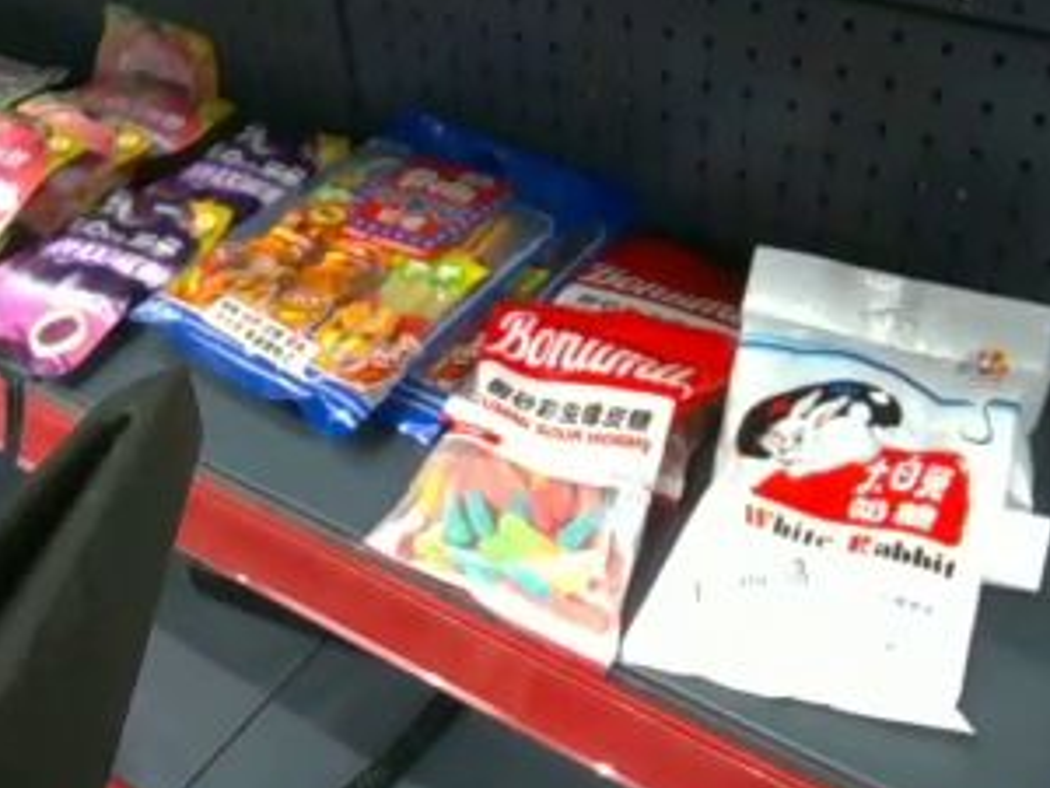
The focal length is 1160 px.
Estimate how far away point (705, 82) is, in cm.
62.2
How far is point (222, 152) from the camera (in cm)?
75.7
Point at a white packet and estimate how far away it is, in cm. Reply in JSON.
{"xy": [855, 520], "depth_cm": 48.1}
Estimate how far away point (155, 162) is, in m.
0.76
